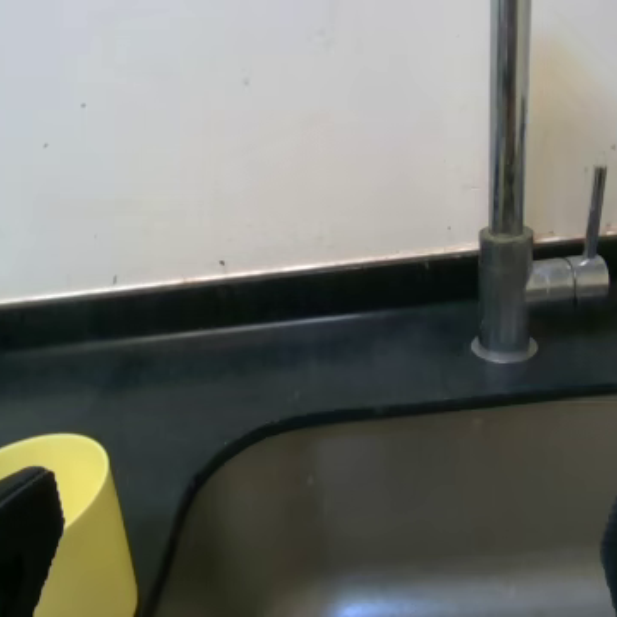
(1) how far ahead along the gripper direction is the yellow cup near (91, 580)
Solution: 75 millimetres
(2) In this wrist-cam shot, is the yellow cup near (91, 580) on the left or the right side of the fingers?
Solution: Left
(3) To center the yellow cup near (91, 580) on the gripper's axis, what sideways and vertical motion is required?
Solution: Left by 98 millimetres; down by 123 millimetres
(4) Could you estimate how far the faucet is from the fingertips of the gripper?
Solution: 309 millimetres
